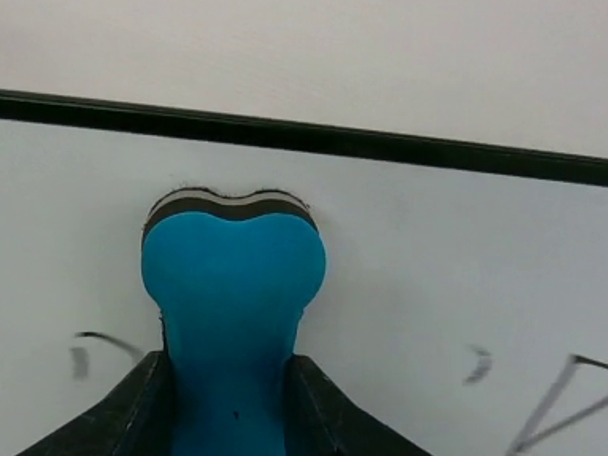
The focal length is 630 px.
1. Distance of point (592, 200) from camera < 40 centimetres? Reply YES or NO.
YES
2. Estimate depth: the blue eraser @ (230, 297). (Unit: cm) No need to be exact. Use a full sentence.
From where the picture was taken, the blue eraser @ (230, 297) is about 13 centimetres away.
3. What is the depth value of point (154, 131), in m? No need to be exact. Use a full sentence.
In camera coordinates, point (154, 131) has a depth of 0.13 metres.
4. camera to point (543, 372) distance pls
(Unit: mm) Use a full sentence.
Point (543, 372) appears at a camera distance of 171 millimetres.
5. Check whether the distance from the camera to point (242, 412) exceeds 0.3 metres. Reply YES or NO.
NO
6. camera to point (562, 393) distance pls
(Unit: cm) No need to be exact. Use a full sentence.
The camera is separated from point (562, 393) by 17 centimetres.
